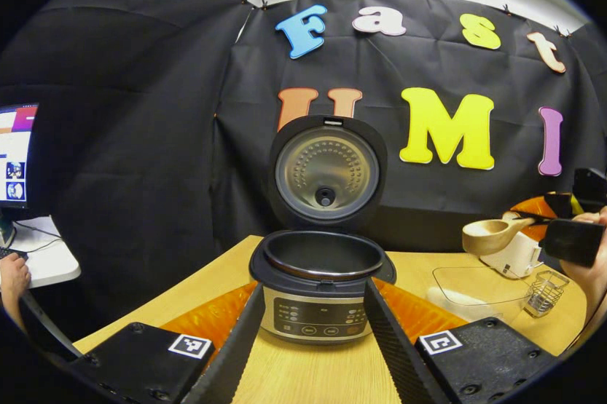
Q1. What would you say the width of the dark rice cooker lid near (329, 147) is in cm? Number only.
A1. 21

